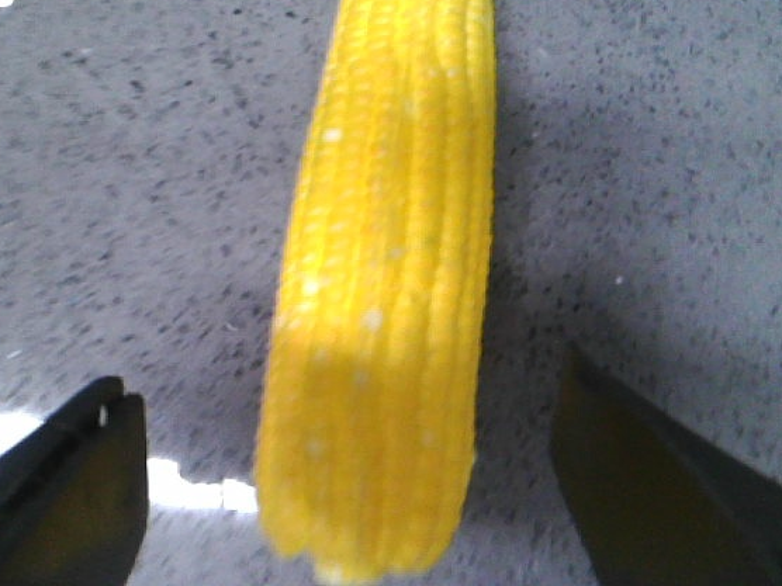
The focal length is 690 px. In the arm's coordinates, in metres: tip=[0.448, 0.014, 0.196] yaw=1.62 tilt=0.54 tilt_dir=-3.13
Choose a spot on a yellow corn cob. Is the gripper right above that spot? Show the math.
Yellow corn cob: at (367, 444)
Spot straight below the gripper: (346, 409)
Gap right in the picture ≈ 0.005 m
Gap up in the picture ≈ -0.007 m
Picture right, in the arm's axes = (cos(yaw), sin(yaw)) = (cos(1.62), sin(1.62)) = (-0.049, 0.999)
Picture up, in the arm's axes = (-sin(yaw), cos(yaw)) = (-0.999, -0.049)
Move = gap right * picture right + gap up * picture up = 0.005 * (-0.049, 0.999) + (-0.007) * (-0.999, -0.049) = (0.007, 0.005) m
Goal = tip + move = (0.448, 0.014) + (0.007, 0.005) = (0.455, 0.019) m
Length of the move = sqrt(0.007^2 + 0.005^2) = 0.009 m
Lined up (within 0.02 m)? 0.009 < 0.02, so yes
